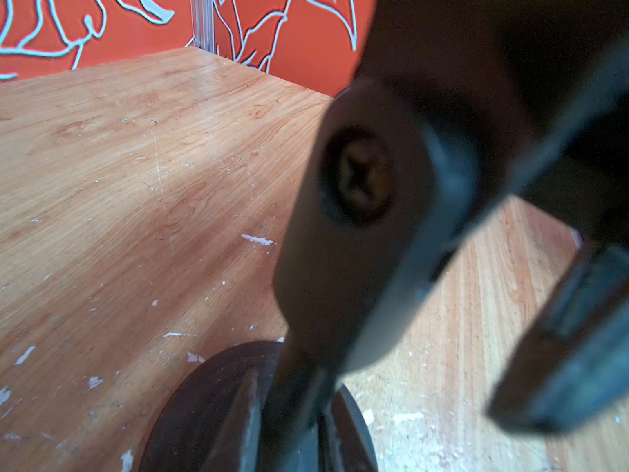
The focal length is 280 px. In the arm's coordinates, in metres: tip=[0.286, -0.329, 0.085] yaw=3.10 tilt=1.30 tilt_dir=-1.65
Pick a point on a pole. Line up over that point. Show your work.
Pole: pixel (236, 442)
Spot straight below the gripper: (270, 442)
Offset right in the image: about -0.014 m
Offset up in the image: about -0.022 m
Image right, in the arm's axes = (cos(yaw), sin(yaw)) = (cos(3.10), sin(3.10)) = (-0.999, 0.042)
Image up, in the arm's axes = (-sin(yaw), cos(yaw)) = (-0.042, -0.999)
Move = offset right * image right + offset up * image up = -0.014 * (-0.999, 0.042) + (-0.022) * (-0.042, -0.999) = (0.015, 0.021) m
Goal = tip + move = (0.286, -0.329) + (0.015, 0.021) = (0.301, -0.308) m
Length of the move = sqrt(0.015^2 + 0.021^2) = 0.026 m
Lined up to begin with (within 0.02 m)? 0.026 >= 0.02, so no
